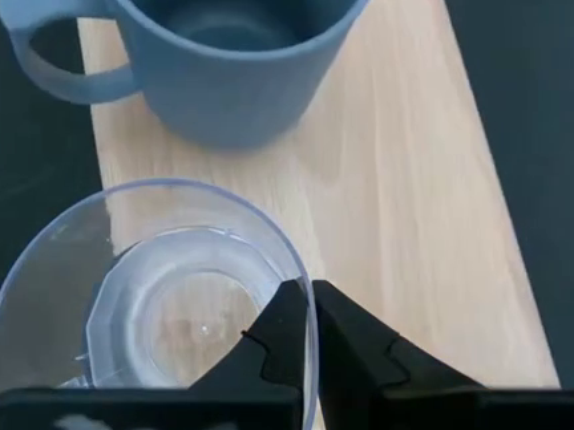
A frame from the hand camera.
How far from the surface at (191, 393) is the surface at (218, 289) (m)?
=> Around 0.128 m.
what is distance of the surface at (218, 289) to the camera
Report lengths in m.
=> About 0.160 m from the camera.
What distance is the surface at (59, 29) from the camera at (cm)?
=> I'd say 23.5 cm.
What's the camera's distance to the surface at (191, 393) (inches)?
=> 1.3 in, roughly.
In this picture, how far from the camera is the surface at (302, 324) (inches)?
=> Roughly 3.1 in from the viewpoint.
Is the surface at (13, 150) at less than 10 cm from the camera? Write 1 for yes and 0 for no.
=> 0
